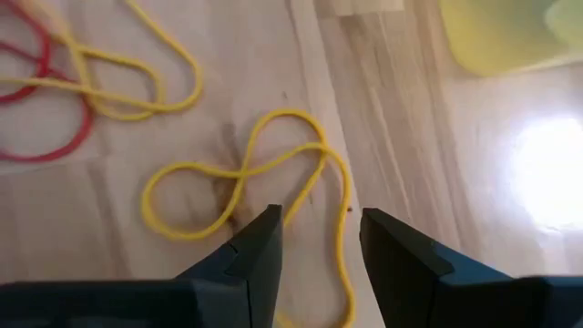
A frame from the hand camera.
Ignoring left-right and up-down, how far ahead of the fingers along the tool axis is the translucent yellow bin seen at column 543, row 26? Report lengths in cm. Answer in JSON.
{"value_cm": 6}
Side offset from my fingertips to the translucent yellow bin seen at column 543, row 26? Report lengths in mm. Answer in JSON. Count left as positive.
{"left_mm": -111}
